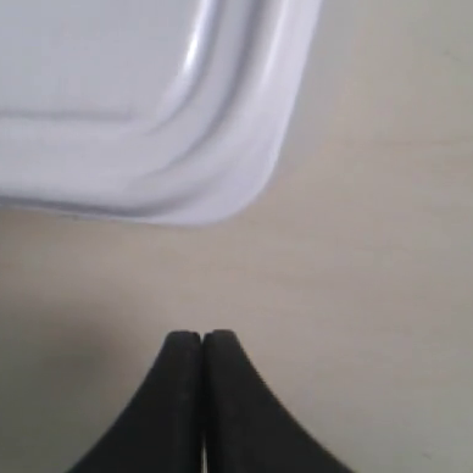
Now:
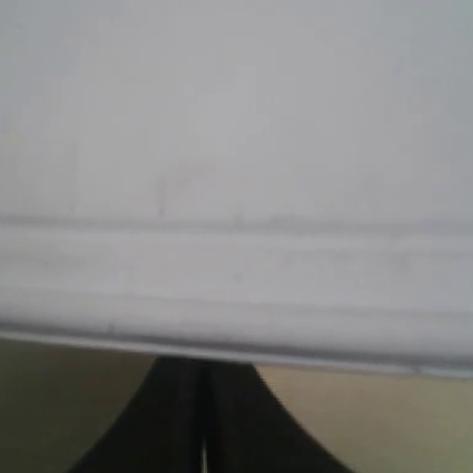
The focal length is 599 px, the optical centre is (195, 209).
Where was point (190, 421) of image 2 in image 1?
on the gripper
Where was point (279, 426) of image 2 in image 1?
on the gripper
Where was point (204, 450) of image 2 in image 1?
on the gripper
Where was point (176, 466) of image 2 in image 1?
on the gripper
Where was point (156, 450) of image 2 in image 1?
on the gripper
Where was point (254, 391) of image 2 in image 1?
on the gripper
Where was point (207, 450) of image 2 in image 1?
on the gripper
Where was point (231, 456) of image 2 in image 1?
on the gripper
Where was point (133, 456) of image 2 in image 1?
on the gripper
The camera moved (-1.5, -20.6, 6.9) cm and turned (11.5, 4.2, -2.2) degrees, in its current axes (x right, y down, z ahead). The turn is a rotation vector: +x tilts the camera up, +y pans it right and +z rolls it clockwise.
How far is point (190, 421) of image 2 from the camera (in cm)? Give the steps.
Same point in image 1: it moves with the camera, so can't triangulate
Depth by eye ≈ 8.6 cm
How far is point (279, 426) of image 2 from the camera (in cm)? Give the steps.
Same point in image 1: it moves with the camera, so can't triangulate
Depth by eye ≈ 8.2 cm
